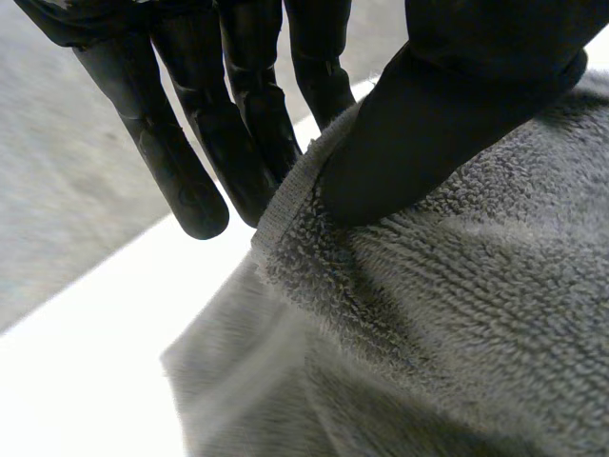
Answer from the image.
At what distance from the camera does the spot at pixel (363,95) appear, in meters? Around 0.753m.
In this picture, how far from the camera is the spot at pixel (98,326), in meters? Around 0.392m.
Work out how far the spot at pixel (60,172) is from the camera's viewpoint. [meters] Around 0.533m.
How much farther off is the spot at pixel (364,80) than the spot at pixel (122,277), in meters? Around 0.423m.
